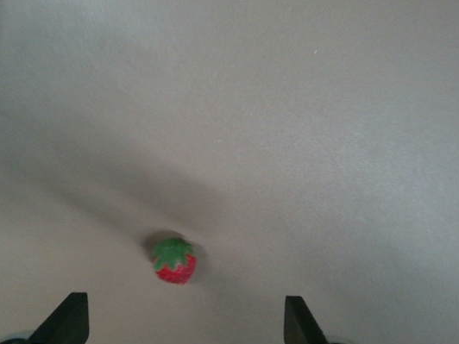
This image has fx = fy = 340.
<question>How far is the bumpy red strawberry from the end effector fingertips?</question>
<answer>Around 0.072 metres</answer>
